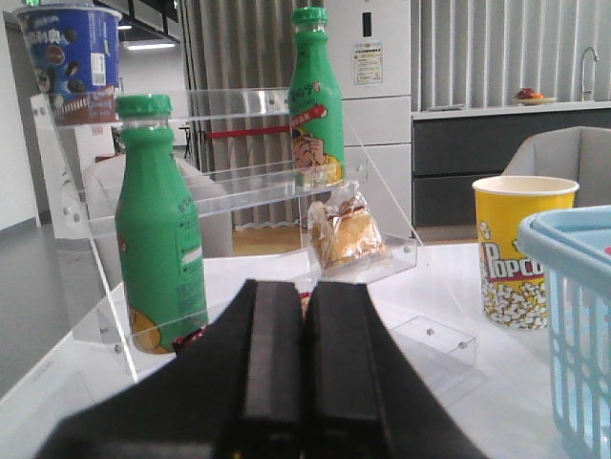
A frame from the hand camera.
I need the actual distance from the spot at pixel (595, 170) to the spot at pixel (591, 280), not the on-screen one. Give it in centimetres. 149.5cm
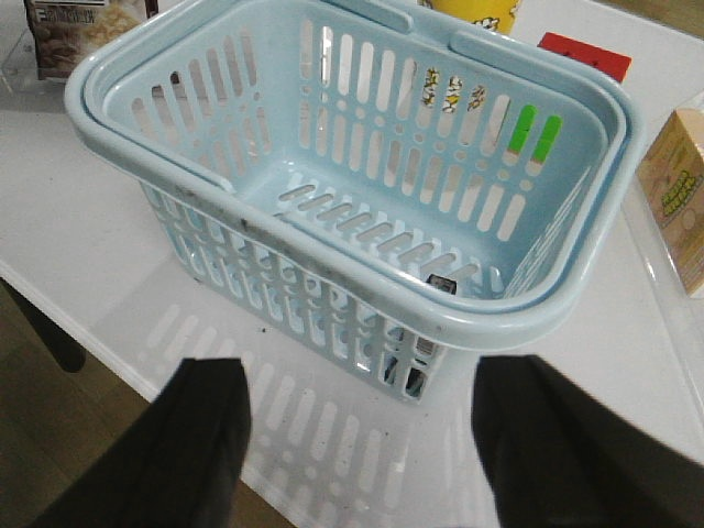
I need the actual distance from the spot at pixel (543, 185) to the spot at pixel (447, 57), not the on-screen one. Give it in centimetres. 11.8cm
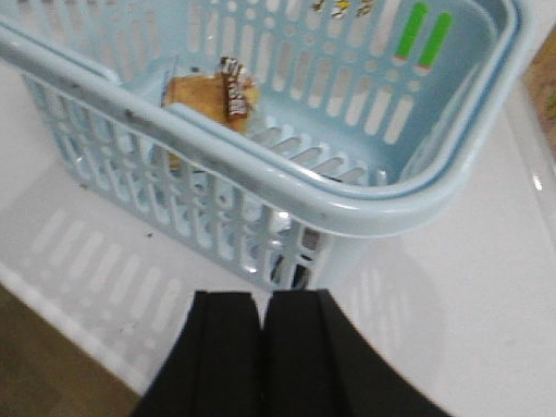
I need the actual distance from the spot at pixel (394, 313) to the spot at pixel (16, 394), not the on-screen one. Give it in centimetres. 95.2cm
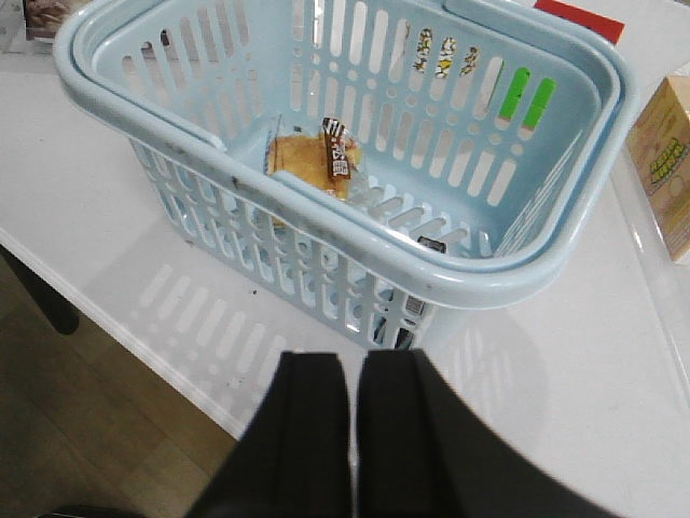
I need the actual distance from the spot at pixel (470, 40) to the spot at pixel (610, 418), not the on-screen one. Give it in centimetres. 29.3cm
